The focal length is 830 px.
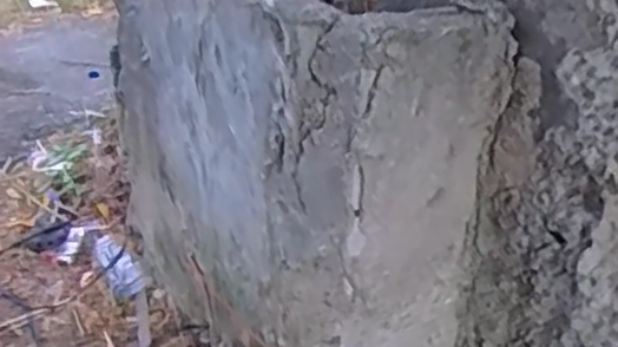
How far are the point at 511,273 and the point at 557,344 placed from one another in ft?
0.347

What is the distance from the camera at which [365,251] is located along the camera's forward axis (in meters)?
1.053

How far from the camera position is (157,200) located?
4.923 feet

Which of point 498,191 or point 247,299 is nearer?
point 498,191

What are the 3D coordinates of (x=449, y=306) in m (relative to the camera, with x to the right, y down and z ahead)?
(0.196, 0.186, 1.179)

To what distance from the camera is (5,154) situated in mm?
1871

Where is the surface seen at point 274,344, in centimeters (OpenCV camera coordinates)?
(-5.0, 24.1, 116.8)

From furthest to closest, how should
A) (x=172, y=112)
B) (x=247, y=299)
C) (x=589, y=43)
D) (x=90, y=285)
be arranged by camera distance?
(x=90, y=285), (x=172, y=112), (x=247, y=299), (x=589, y=43)

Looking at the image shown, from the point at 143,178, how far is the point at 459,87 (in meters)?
0.737

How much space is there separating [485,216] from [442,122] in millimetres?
162

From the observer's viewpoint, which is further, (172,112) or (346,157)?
(172,112)

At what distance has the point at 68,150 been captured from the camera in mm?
1866

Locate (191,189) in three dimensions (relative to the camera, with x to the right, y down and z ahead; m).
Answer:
(-0.189, 0.026, 1.317)

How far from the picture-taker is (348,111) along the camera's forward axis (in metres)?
0.974

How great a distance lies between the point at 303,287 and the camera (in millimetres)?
1088

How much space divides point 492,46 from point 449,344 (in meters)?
0.440

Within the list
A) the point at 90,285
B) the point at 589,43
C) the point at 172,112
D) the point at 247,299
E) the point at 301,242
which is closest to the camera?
the point at 589,43

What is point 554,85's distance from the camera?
3.293ft

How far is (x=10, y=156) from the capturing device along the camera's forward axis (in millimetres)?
1849

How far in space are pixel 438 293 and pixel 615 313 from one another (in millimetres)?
240

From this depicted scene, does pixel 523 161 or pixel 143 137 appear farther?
pixel 143 137

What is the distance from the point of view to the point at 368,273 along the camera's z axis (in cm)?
106.9

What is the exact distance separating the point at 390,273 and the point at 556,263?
0.661 ft
